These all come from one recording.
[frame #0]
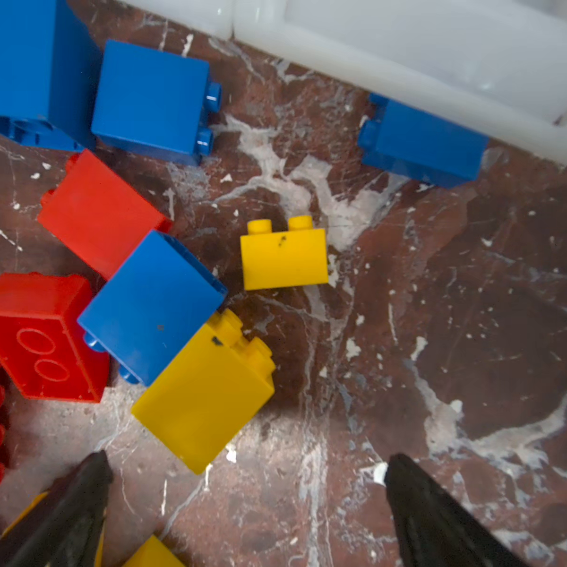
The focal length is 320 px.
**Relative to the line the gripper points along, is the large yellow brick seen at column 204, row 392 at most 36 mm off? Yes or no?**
Yes.

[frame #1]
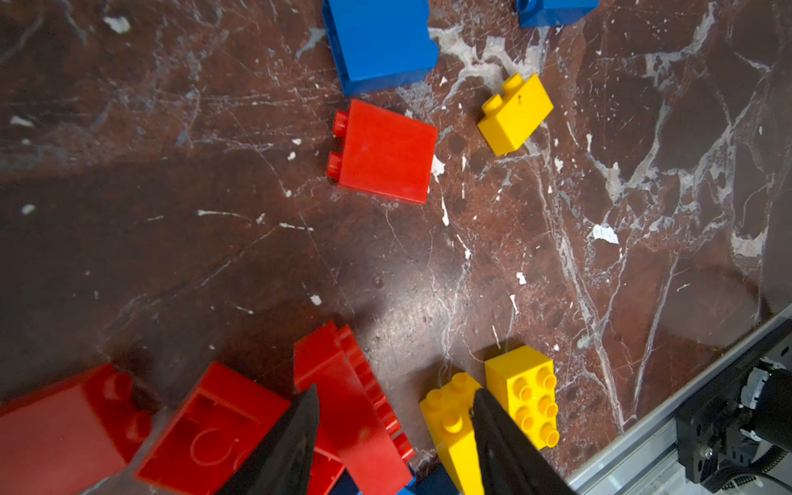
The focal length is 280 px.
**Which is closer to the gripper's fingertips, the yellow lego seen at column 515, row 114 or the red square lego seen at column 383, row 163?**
The red square lego.

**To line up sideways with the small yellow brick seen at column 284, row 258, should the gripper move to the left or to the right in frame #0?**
Right.

